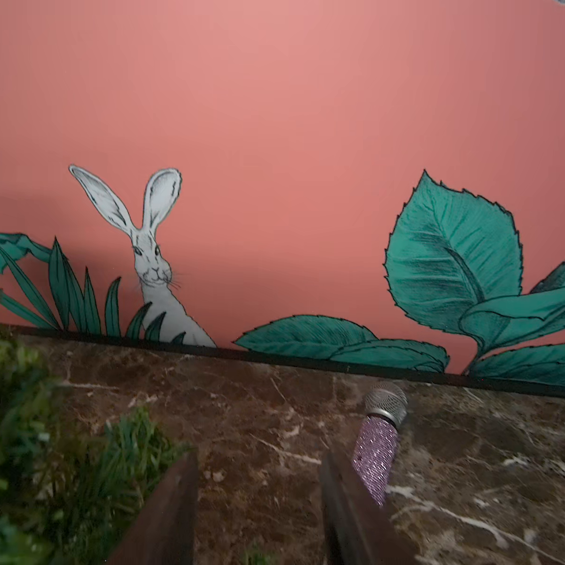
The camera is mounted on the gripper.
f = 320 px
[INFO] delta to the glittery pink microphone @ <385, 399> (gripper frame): right: 15.9 centimeters; down: 19.6 centimeters; forward: 23.0 centimeters
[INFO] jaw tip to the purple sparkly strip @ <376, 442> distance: 31.2 centimeters
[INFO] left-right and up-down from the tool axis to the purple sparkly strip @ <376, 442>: right: 13.5 centimeters; down: 21.2 centimeters
